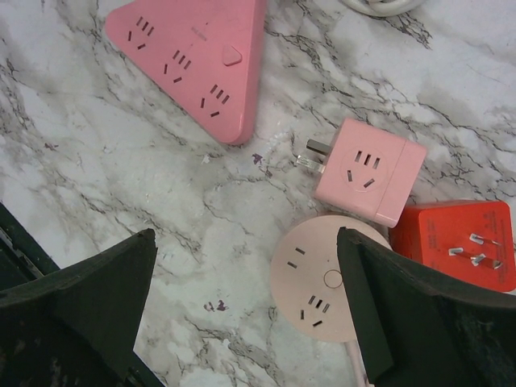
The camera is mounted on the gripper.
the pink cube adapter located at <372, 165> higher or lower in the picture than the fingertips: higher
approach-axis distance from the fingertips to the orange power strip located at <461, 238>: 3 centimetres
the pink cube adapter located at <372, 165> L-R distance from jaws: right by 8 centimetres
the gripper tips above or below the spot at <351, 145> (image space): below
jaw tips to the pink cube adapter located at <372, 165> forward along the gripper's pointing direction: 7 centimetres
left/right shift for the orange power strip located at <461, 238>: right by 14 centimetres
